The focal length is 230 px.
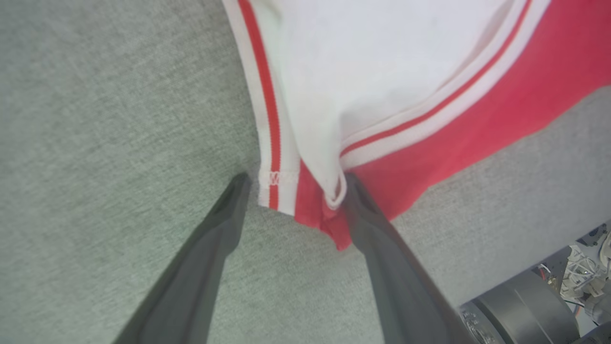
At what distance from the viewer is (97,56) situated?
0.249 feet

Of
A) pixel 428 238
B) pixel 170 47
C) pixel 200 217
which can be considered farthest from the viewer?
pixel 428 238

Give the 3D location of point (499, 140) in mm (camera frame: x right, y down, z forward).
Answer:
(91, -11, 107)

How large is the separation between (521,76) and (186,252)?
0.476ft

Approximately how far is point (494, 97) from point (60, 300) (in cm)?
22.1

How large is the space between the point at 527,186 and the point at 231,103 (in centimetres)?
15.9

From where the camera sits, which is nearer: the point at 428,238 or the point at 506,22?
the point at 506,22

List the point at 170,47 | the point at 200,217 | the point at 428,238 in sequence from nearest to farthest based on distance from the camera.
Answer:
1. the point at 170,47
2. the point at 200,217
3. the point at 428,238

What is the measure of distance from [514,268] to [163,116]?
222 mm

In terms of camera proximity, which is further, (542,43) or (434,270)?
(434,270)

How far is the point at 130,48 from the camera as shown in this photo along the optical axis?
0.251 ft

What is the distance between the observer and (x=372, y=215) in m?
0.078

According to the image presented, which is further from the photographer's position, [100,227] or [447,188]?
[447,188]

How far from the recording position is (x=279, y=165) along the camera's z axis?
9.3cm

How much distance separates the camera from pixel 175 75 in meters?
0.081

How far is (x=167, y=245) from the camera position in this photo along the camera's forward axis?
10.0 cm

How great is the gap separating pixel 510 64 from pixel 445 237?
90 mm

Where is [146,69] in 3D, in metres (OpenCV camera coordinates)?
(-0.055, -0.033, 0.079)

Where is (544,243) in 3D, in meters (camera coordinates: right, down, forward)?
(0.159, 0.053, 0.146)

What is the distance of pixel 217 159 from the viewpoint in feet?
0.299

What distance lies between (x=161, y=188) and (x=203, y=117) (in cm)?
3.4

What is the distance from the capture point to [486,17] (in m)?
0.086

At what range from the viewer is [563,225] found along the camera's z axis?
14.4 cm
